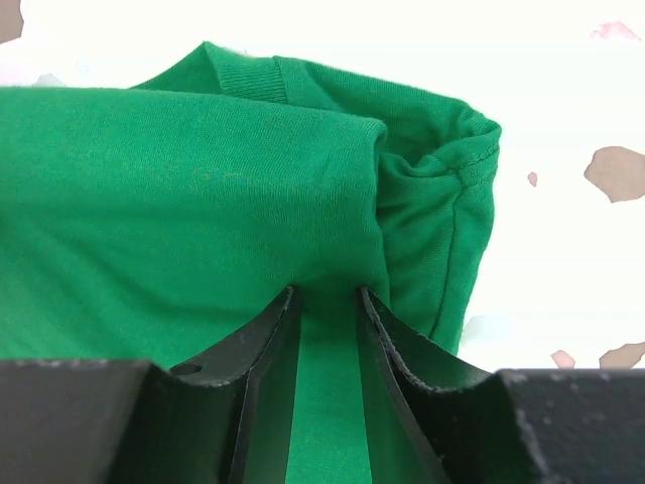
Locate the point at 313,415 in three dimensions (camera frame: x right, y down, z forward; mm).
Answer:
(-7, 67, 158)

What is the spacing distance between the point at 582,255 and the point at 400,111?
3.12 inches

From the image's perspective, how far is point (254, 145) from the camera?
0.111 m

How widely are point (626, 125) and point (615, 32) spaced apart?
26 mm

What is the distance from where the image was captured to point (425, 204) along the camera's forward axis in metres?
0.122

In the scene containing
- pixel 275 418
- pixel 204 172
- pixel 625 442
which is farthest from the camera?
pixel 204 172

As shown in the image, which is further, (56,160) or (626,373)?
(56,160)

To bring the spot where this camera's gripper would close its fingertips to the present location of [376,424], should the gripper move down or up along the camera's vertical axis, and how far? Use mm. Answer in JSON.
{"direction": "down", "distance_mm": 22}

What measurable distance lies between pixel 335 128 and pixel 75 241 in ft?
0.339

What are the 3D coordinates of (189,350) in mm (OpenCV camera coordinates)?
(-55, 40, 155)

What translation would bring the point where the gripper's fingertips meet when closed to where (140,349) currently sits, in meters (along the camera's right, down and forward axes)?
(-0.075, 0.023, 0.009)

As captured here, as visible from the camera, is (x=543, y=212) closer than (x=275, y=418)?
No

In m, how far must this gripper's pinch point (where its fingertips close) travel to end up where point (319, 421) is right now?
0.053

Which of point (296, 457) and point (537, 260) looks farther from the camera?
point (296, 457)

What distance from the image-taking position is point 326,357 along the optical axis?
0.491 ft

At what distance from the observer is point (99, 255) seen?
0.472ft

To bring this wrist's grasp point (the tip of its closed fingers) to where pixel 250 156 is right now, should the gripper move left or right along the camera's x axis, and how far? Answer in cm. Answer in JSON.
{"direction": "left", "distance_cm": 2.1}

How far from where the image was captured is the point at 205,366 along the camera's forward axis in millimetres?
75

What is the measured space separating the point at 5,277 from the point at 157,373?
164mm

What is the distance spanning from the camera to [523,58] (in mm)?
116

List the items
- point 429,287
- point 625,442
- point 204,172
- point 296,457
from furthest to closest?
point 296,457, point 429,287, point 204,172, point 625,442

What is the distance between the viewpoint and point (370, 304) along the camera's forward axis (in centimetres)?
12.1

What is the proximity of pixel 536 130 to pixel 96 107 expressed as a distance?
134 millimetres

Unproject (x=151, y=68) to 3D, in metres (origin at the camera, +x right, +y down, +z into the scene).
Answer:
(-0.063, -0.064, 0.139)

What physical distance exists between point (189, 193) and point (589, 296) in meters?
0.139

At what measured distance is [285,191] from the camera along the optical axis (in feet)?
0.363

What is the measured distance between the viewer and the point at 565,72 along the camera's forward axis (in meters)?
0.115
